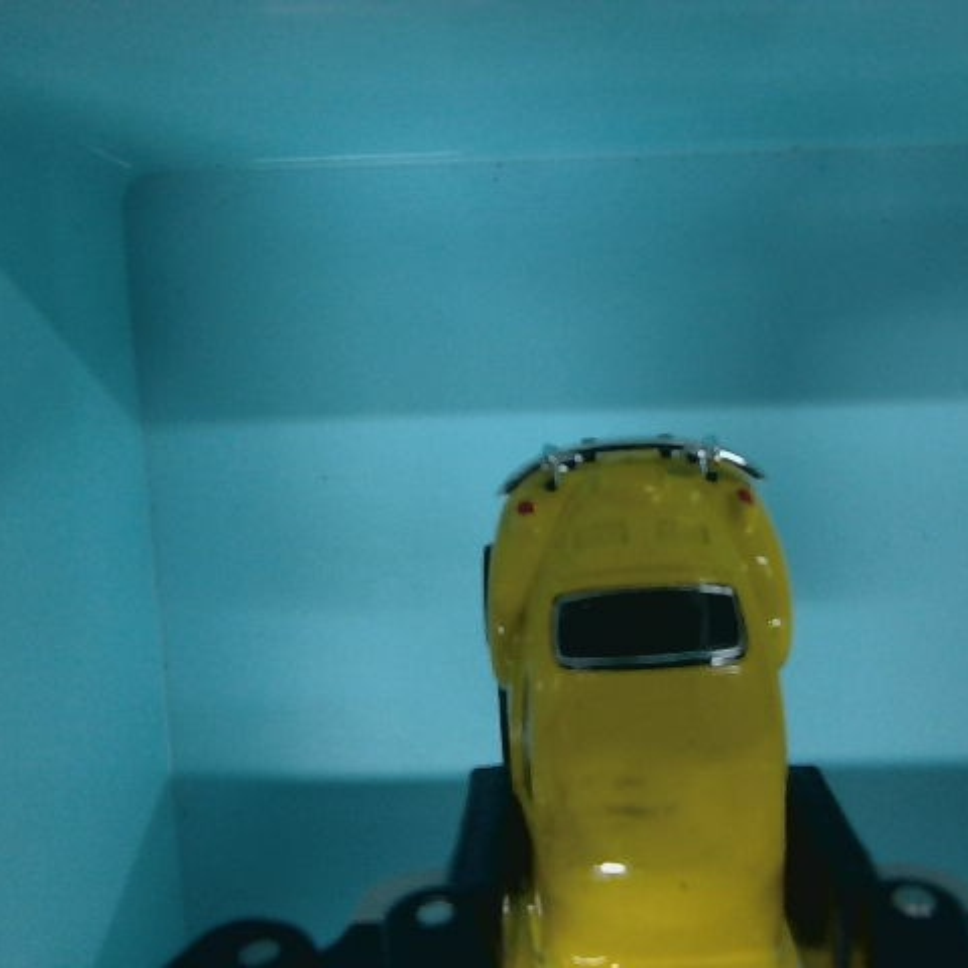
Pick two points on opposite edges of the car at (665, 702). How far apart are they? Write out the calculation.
True size ≈ 4.0 cm
Edges: (500, 705), (780, 700)
Size in pixels = √((780 − 500)² + (705 − 700)²) = 280 px
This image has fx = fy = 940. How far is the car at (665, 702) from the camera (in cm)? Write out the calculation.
Depth = focal length × true size ÷ size in pixels = 940 × 4.0 ÷ 280 = 13.4 cm
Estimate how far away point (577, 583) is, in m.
0.128
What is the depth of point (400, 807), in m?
0.233
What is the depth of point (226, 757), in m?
0.231
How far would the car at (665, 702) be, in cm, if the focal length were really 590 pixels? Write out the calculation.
Depth = focal length × true size ÷ size in pixels = 590 × 4.0 ÷ 280 = 8.4 cm
